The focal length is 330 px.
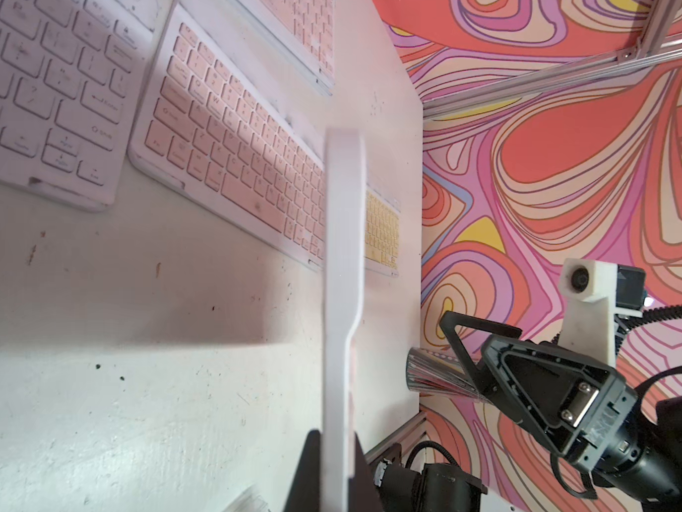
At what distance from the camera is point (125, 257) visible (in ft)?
0.667

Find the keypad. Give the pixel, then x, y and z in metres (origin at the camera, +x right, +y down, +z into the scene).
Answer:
[341,278], at (0.000, 0.003, 0.054)

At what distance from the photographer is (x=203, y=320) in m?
0.252

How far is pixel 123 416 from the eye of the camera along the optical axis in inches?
7.77

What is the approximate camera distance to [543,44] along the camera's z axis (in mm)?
706

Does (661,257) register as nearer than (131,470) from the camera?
No

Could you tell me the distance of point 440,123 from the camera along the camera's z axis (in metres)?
0.888

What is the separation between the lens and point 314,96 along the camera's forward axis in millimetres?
403

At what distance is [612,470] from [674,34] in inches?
30.85

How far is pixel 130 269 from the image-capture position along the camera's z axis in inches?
8.09

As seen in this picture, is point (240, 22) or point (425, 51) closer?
point (240, 22)

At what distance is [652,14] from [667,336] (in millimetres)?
534

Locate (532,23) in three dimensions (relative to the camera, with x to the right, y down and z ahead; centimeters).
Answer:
(36.6, -41.7, 66.3)

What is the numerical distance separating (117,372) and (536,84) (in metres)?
0.919

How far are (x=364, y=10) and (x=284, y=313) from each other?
488 millimetres

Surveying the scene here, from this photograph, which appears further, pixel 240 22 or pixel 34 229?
pixel 240 22

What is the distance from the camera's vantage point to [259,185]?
1.026ft

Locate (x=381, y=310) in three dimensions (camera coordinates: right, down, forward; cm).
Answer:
(6.8, 8.7, 57.3)
